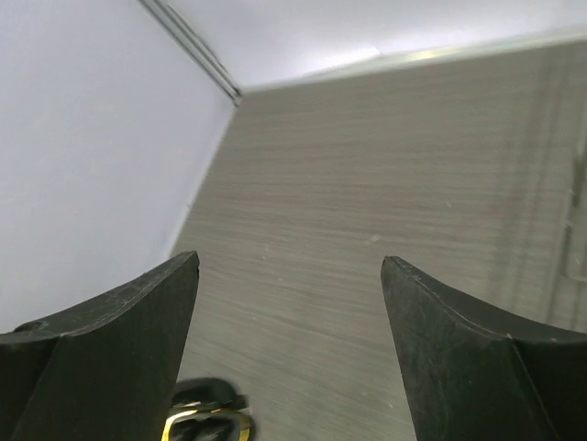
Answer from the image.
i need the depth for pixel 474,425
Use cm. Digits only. 7.7
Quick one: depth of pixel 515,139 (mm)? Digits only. 470
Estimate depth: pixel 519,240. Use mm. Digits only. 416
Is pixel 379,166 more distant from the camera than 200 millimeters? Yes.
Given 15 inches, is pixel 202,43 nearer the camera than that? No.
